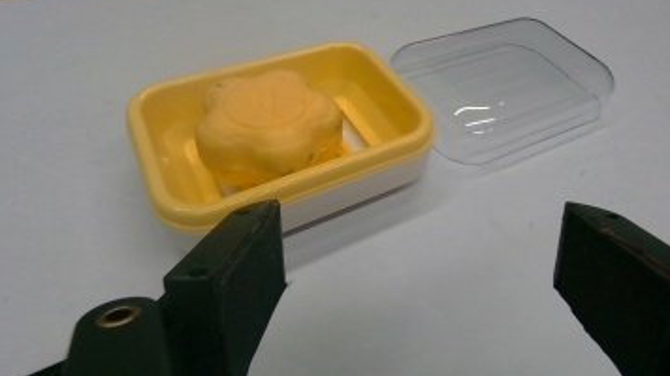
the flower-shaped yellow soap real width (centimetres) = 6.1
further back: the flower-shaped yellow soap or the lid at 509,83 = lid
